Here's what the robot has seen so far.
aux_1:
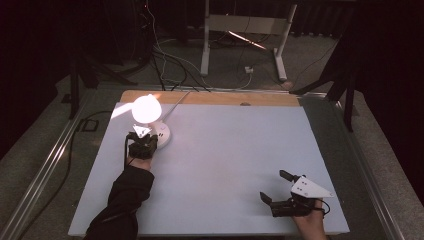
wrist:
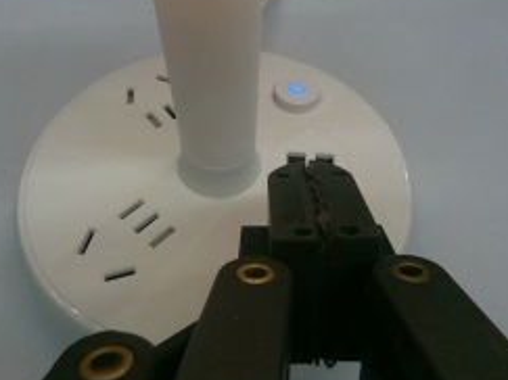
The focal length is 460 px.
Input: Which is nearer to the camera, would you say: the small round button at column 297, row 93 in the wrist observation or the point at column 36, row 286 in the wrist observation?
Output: The point at column 36, row 286 in the wrist observation
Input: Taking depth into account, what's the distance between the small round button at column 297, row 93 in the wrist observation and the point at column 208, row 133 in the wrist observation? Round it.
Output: 5 cm
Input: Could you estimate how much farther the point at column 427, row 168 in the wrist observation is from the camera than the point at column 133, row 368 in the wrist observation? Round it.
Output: 12 cm
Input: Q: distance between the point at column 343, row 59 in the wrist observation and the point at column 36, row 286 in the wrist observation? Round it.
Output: 16 cm
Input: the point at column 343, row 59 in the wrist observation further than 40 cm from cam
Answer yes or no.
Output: No
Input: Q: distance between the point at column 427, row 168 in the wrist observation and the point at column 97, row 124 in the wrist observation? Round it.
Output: 12 cm
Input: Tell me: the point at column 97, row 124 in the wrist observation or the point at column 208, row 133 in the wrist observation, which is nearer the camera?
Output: The point at column 208, row 133 in the wrist observation
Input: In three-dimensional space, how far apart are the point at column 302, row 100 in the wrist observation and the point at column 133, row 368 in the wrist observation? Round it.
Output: 11 cm
